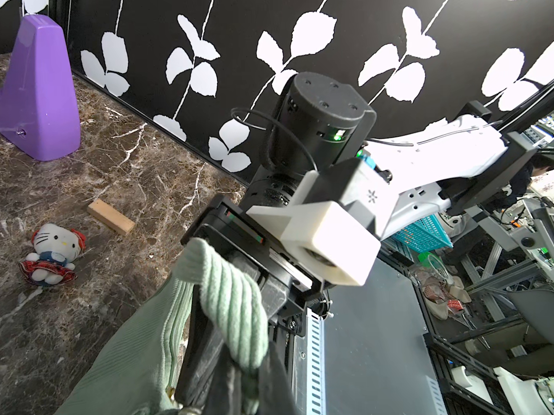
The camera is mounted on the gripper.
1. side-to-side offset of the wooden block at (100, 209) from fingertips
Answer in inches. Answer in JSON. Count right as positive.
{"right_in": -10.1}
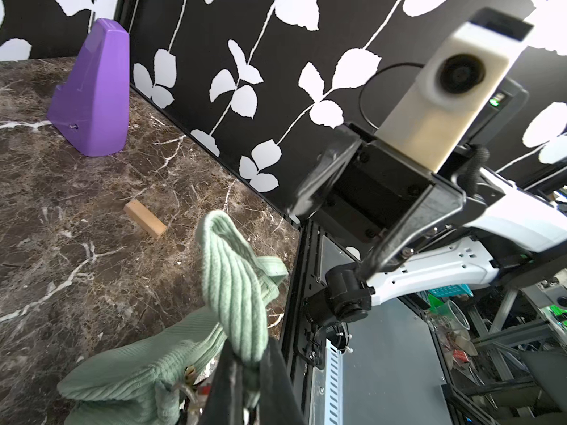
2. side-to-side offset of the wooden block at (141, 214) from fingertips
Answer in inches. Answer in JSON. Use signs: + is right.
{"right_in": -7.6}
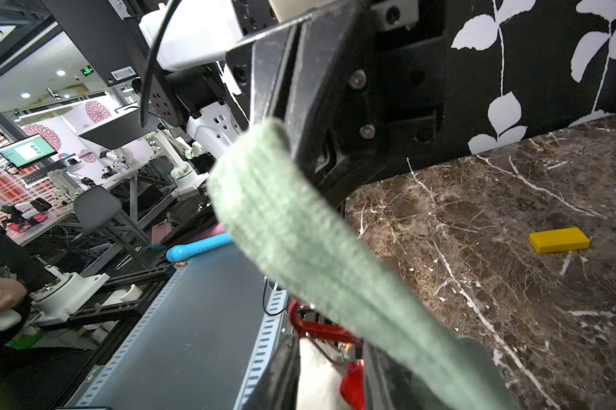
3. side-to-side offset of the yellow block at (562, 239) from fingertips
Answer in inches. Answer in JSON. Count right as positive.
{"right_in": 13.4}
